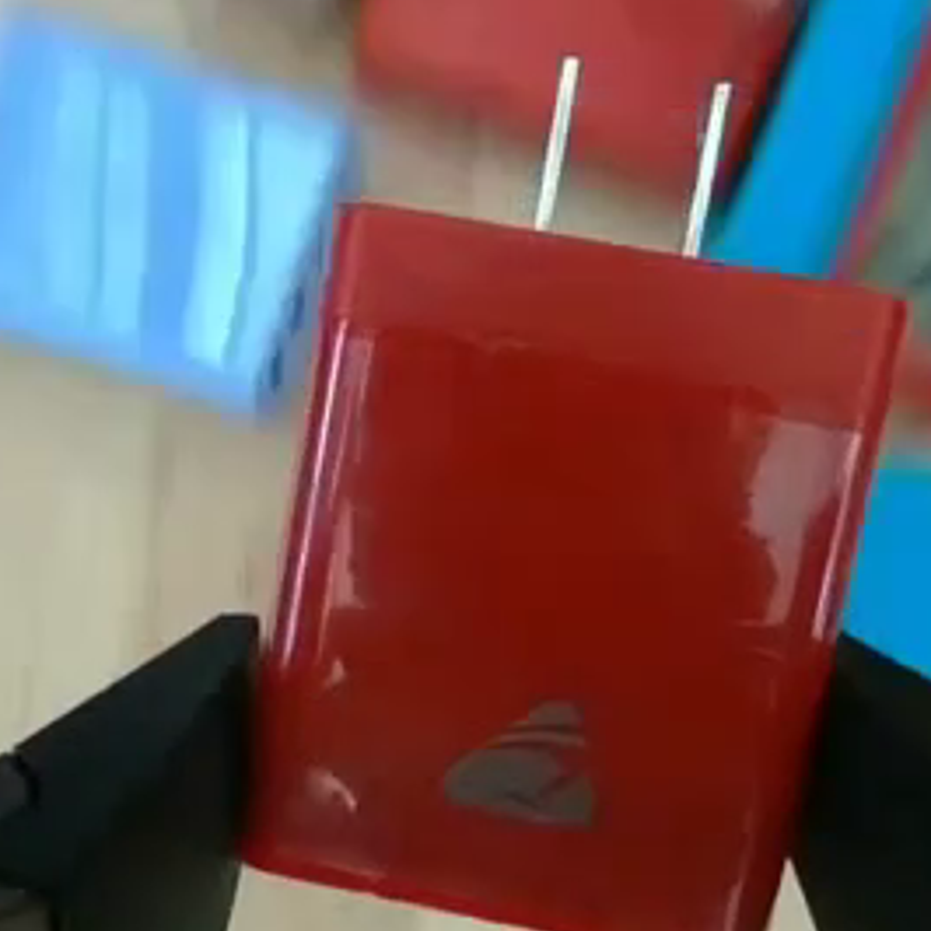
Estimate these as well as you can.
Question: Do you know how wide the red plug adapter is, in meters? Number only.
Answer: 0.044

